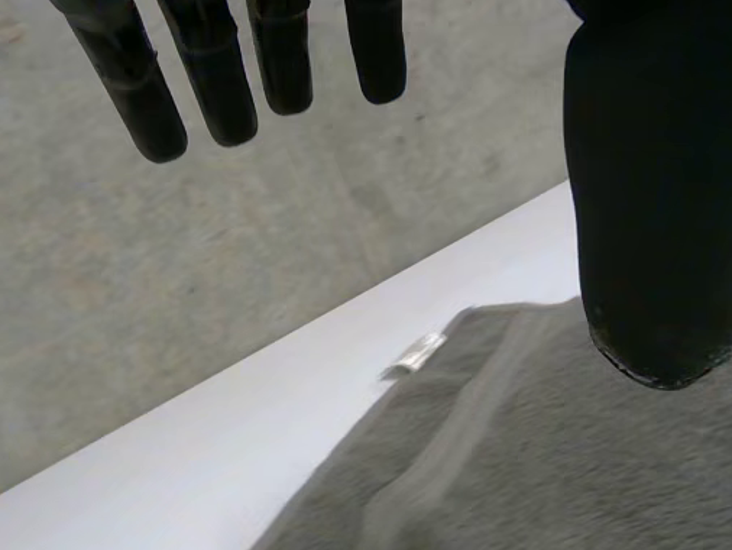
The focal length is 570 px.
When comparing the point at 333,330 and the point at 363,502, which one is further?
the point at 333,330

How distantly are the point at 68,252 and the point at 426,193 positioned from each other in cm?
42.3

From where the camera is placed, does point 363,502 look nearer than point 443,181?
Yes

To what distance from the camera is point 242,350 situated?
676 mm

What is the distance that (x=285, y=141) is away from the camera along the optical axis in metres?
0.67

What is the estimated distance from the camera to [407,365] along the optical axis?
47.3 centimetres

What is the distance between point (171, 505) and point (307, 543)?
0.493 ft

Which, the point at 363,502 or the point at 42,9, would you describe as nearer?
the point at 363,502

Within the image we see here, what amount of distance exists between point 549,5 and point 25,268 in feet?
2.41

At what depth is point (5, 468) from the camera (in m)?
0.60

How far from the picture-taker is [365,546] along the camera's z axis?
0.30m

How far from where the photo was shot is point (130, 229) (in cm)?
61.8

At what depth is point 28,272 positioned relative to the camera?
0.59 m

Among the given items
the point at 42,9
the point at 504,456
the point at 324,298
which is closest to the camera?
the point at 504,456

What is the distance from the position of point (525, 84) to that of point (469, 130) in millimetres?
113

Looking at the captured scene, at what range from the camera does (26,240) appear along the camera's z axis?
584 mm

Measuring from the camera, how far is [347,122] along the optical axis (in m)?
0.69

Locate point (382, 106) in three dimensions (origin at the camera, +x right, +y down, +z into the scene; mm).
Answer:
(21, -211, 704)

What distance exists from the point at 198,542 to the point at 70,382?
0.33 meters

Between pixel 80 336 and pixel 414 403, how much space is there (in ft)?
1.30

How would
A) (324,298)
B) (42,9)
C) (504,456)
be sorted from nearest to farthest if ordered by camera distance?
(504,456), (42,9), (324,298)

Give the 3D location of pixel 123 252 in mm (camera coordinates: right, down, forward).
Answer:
(-262, -25, 618)

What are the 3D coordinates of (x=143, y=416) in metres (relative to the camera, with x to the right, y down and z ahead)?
(-0.246, 0.157, 0.640)
